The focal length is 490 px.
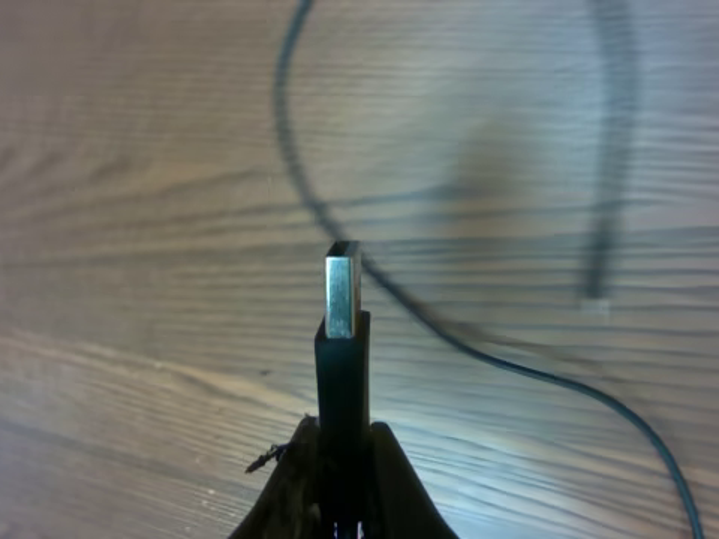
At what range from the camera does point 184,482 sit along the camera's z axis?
0.313 m

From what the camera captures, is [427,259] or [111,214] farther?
[111,214]

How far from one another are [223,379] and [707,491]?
252 mm

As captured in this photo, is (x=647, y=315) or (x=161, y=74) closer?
(x=647, y=315)

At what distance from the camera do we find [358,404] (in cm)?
8.4

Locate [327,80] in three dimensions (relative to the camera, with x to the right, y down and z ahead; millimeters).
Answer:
(-15, -90, 230)

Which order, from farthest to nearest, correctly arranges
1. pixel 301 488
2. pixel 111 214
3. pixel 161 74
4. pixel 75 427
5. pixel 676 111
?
pixel 75 427, pixel 111 214, pixel 161 74, pixel 676 111, pixel 301 488

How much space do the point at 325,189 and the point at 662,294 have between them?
0.161 meters

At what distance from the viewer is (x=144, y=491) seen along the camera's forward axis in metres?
0.325

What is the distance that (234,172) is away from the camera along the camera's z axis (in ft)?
0.835

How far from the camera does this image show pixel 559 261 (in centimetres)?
22.0

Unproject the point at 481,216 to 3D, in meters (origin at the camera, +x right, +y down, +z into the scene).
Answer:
(0.056, -0.025, 0.225)

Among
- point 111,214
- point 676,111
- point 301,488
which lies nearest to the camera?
point 301,488

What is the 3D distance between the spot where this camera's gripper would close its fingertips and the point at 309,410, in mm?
187

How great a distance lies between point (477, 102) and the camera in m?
0.215

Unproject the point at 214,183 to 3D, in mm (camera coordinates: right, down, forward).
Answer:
(-77, -46, 259)

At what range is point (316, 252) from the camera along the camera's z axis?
25.2 centimetres

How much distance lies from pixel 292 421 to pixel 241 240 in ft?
0.352

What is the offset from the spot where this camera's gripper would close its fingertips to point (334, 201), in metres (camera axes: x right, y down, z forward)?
(-0.012, -0.068, 0.148)

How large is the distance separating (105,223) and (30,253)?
0.066 meters

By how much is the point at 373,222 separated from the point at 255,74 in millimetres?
94

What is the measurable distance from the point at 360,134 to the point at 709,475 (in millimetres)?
227

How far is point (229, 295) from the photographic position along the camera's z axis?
0.892 feet

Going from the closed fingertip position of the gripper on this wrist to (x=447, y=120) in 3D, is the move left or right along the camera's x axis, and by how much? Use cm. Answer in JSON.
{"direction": "right", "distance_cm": 4.0}

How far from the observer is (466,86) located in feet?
0.703

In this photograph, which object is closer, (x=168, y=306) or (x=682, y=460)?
(x=682, y=460)

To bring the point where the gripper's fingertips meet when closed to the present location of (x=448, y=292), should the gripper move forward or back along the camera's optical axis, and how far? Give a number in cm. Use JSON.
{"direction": "forward", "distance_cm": 14.2}
